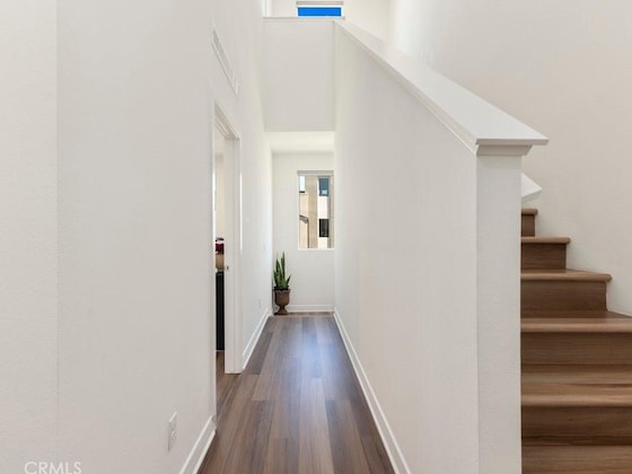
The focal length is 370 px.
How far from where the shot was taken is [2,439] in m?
0.80

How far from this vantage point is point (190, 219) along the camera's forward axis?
1.76 m

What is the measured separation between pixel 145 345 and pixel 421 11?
4.85 meters

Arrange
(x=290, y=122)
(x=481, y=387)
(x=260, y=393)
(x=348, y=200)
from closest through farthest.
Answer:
1. (x=481, y=387)
2. (x=260, y=393)
3. (x=348, y=200)
4. (x=290, y=122)

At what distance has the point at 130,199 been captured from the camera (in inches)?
45.0

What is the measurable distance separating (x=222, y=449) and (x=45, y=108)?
1.82 metres

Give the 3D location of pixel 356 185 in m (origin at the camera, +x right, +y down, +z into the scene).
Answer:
(0.33, -0.42, 3.03)

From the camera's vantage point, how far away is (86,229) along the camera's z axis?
2.97ft

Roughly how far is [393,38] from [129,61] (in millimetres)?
6042

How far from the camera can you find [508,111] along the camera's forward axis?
103 inches

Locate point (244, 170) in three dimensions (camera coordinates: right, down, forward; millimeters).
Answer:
(-649, -597, 3318)

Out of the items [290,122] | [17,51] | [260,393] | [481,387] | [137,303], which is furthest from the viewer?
[290,122]

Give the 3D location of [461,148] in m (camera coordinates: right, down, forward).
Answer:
(0.41, -0.25, 1.06)

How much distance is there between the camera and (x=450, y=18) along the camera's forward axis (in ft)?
11.6

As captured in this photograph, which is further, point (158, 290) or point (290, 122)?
point (290, 122)

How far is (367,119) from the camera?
97.6 inches

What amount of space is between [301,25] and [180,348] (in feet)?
13.8

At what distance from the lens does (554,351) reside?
61.6 inches

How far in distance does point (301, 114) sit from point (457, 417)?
4.06 meters

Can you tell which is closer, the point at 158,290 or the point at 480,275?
the point at 480,275

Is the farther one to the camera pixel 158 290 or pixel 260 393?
pixel 260 393

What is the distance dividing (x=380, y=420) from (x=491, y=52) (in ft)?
8.98

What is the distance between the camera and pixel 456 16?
3427mm
